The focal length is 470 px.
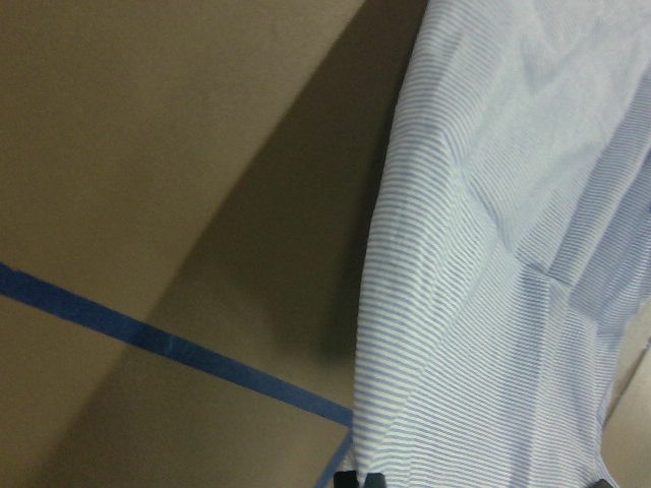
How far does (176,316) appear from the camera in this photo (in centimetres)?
18.8

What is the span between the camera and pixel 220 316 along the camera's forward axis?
7.81 inches

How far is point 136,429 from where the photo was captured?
18.9cm

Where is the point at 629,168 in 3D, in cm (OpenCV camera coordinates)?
(21.4, -5.5, 33.3)

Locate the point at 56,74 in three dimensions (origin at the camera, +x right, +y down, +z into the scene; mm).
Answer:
(-83, -53, 145)

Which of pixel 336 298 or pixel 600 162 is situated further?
pixel 600 162

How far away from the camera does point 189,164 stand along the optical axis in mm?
176

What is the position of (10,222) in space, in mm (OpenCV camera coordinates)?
(-99, -8, 148)

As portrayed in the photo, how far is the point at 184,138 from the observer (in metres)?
0.17

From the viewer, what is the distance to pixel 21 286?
0.15 meters

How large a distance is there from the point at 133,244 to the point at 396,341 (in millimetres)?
103

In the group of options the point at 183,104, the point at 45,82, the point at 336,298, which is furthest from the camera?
the point at 336,298

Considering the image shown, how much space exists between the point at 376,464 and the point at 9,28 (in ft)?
0.60

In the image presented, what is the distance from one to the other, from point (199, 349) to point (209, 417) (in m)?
0.03

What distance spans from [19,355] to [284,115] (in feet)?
0.42

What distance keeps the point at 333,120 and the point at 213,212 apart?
0.216 feet

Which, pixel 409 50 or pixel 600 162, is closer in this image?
pixel 409 50

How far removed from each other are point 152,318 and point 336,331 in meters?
0.09

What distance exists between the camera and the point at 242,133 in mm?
184

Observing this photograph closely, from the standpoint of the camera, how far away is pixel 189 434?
20.4 cm

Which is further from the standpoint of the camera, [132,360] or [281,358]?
[281,358]

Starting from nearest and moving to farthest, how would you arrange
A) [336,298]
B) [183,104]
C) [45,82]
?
[45,82] < [183,104] < [336,298]

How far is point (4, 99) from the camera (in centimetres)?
13.9
